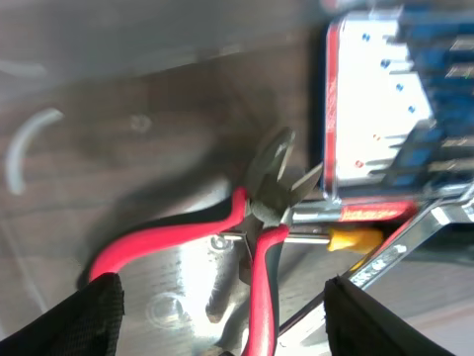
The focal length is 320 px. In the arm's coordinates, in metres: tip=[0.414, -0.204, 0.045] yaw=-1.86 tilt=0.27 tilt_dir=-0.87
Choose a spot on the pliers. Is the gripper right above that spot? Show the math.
Pliers: pixel (264, 199)
Going straight down, the gripper lands at: (207, 231)
Offset right in the picture ≈ 0.019 m
Offset up in the picture ≈ 0.021 m
Picture right, in the arm's axes = (cos(yaw), sin(yaw)) = (cos(-1.86), sin(-1.86)) = (-0.285, -0.958)
Picture up, in the arm's axes = (-sin(yaw), cos(yaw)) = (0.958, -0.285)
Move = offset right * picture right + offset up * picture up = 0.019 * (-0.285, -0.958) + 0.021 * (0.958, -0.285) = (0.015, -0.024) m
Goal = tip + move = (0.414, -0.204) + (0.015, -0.024) = (0.429, -0.228) m
Length of the move = sqrt(0.015^2 + (-0.024)^2) = 0.028 m
Lined up (within 0.02 m)? 0.028 >= 0.02, so no
